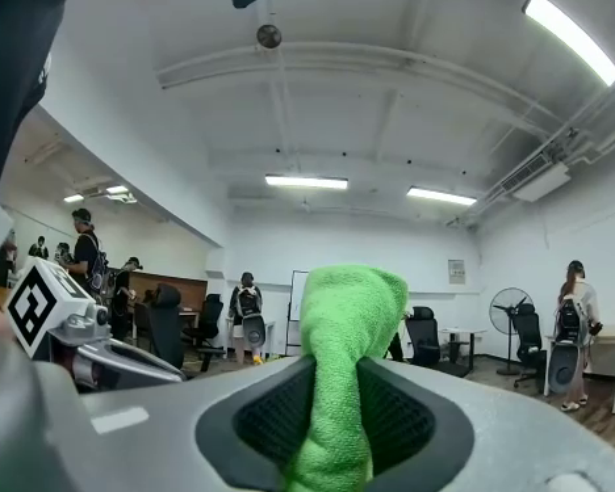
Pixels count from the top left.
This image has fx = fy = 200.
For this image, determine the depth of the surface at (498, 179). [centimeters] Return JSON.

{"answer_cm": 246.5}

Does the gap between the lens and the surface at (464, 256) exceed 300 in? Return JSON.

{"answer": false}

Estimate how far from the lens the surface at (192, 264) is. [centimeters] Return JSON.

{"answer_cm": 408.3}

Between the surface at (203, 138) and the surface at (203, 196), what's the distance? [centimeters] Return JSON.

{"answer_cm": 91.0}

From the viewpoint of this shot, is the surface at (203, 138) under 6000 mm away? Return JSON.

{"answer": true}

